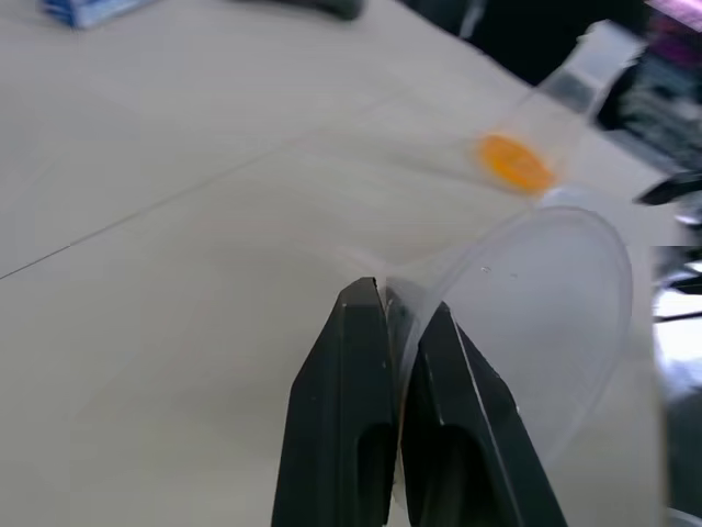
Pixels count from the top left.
> In this picture, how far from the camera is point <683, 446>? Answer in cm. Round it.
31 cm
> For this image, is point <410, 326> less than 4 cm away from the camera? Write 1 for yes and 0 for no.
0
> Does point <675, 448> lie beyond 60 cm of the camera? Write 1 for yes and 0 for no.
0
